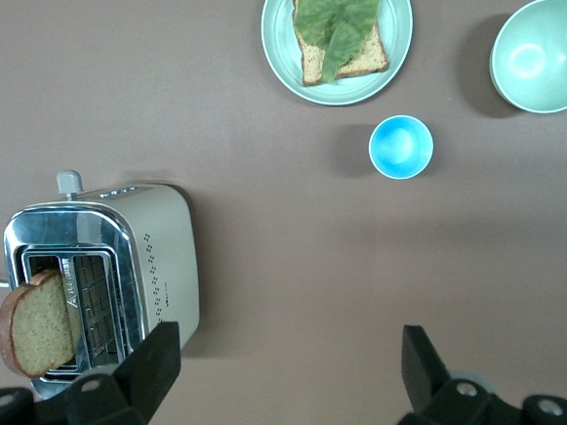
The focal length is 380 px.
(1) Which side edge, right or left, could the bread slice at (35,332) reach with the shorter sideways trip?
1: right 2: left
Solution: 2
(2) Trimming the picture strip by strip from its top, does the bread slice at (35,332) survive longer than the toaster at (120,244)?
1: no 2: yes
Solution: 2
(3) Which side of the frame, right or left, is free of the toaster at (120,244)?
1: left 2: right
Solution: 2
